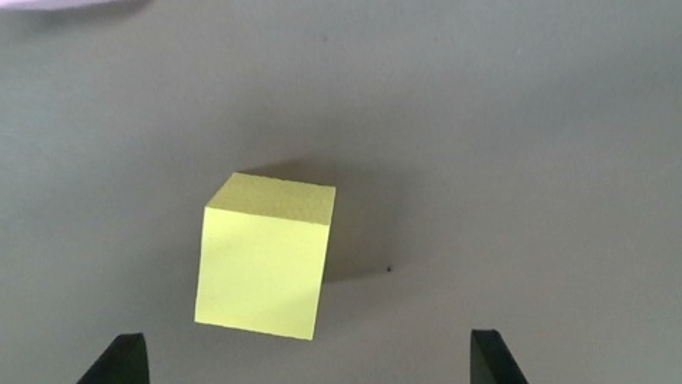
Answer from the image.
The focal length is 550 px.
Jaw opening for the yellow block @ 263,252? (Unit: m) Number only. 0.060
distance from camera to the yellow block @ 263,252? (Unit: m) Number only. 0.262
